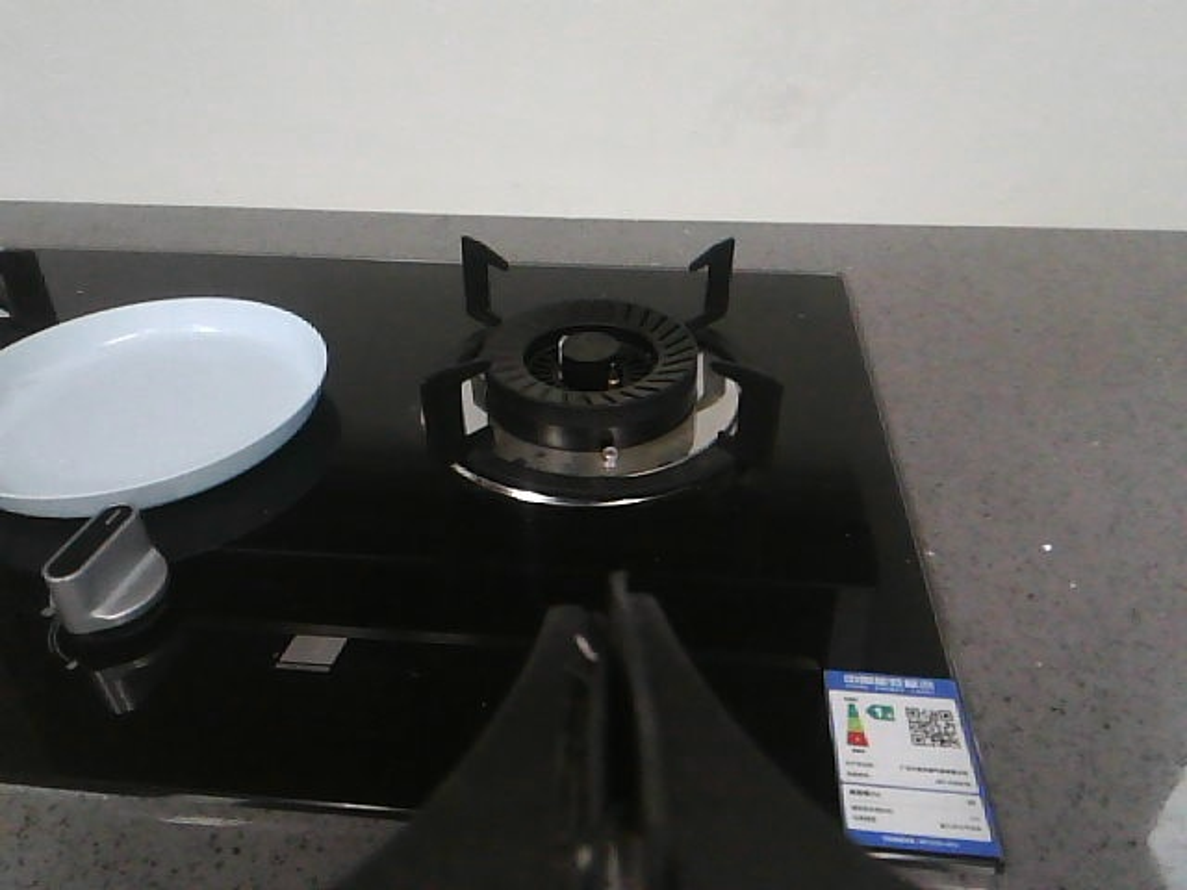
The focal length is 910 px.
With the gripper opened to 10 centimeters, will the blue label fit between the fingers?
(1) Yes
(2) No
(1) Yes
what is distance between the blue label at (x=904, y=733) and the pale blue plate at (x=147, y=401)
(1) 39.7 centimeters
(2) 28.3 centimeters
(1) 39.7 centimeters
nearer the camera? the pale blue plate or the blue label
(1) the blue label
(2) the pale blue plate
(1) the blue label
